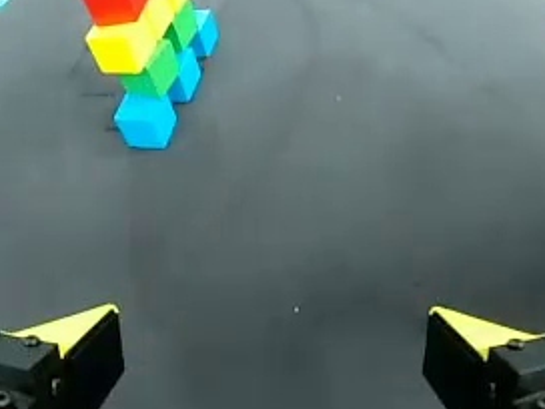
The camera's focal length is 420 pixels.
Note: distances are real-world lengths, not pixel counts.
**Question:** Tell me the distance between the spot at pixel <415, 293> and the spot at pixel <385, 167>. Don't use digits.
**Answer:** eight centimetres

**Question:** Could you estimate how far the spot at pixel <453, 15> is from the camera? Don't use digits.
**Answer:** thirty-three centimetres

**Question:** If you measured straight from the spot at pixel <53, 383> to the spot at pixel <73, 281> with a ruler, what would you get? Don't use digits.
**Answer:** twenty centimetres

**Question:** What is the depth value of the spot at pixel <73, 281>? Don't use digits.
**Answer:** twenty-five centimetres

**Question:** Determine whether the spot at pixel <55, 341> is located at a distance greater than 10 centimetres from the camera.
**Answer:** no

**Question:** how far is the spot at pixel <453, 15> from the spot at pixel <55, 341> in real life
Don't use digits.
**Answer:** thirty-nine centimetres

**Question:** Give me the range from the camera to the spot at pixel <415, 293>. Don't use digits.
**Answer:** twenty-two centimetres

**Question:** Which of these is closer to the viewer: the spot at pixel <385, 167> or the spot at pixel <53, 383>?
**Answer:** the spot at pixel <53, 383>

